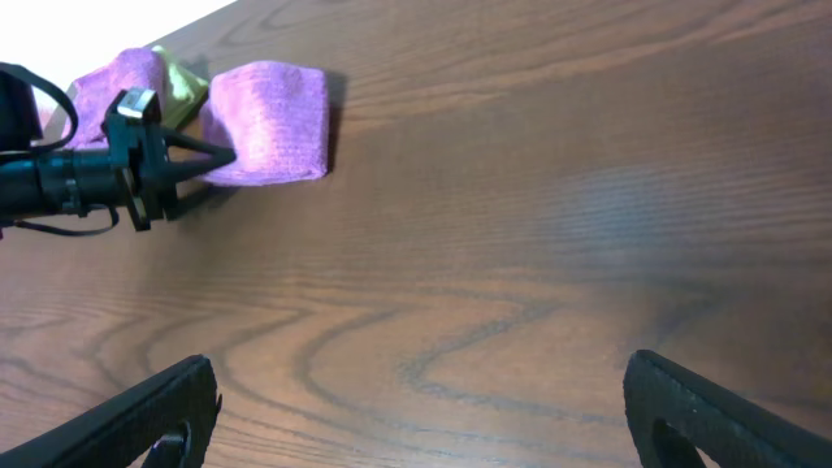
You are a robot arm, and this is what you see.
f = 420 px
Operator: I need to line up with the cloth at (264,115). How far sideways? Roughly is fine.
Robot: Left by 138 millimetres.
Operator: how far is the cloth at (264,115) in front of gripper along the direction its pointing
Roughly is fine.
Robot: Roughly 323 millimetres.
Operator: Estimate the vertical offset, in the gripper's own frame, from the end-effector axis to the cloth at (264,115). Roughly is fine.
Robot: Up by 9 millimetres.
